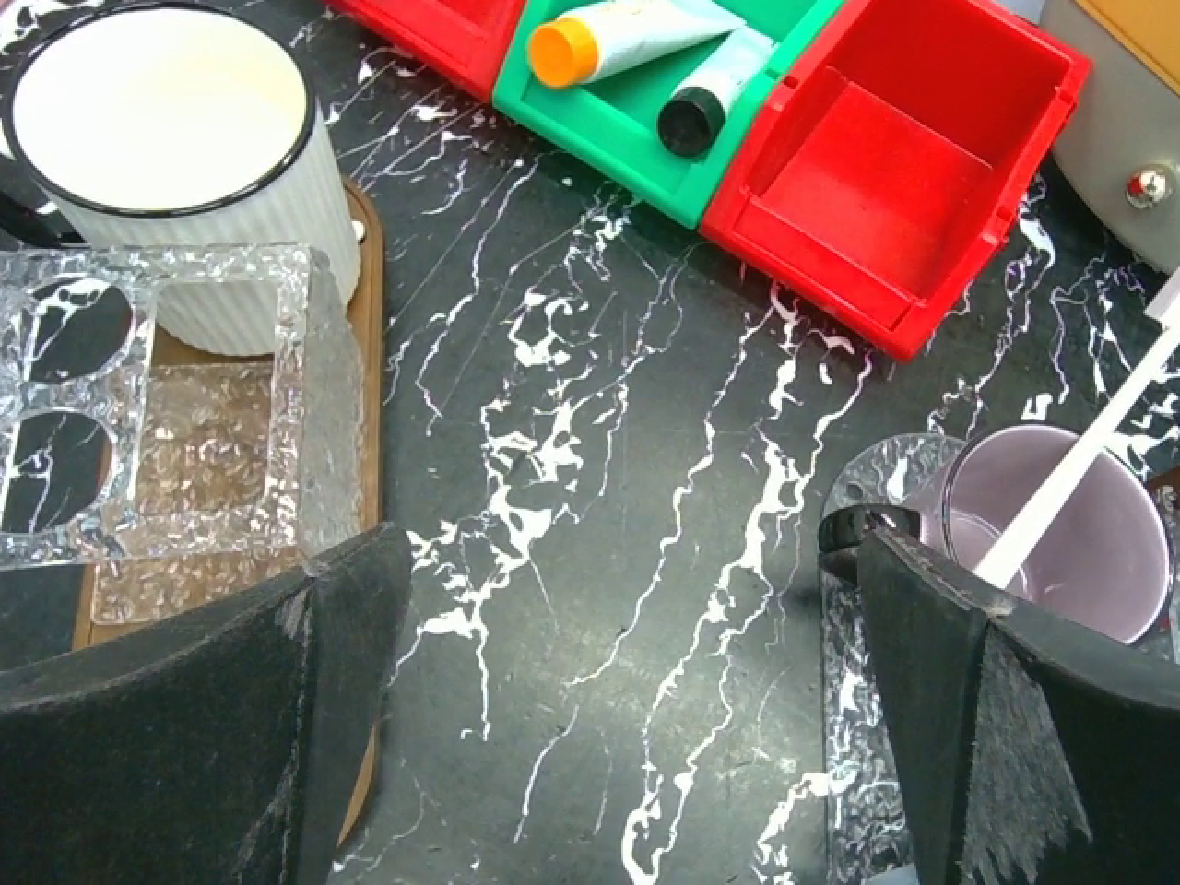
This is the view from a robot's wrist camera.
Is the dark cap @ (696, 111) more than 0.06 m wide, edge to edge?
no
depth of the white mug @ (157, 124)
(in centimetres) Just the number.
24.8
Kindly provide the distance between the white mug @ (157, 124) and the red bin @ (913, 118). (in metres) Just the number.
0.385
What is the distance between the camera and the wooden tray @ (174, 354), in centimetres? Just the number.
31.6
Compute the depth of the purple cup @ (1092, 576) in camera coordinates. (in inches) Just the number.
11.9
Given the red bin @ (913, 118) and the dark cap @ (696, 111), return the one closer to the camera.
dark cap
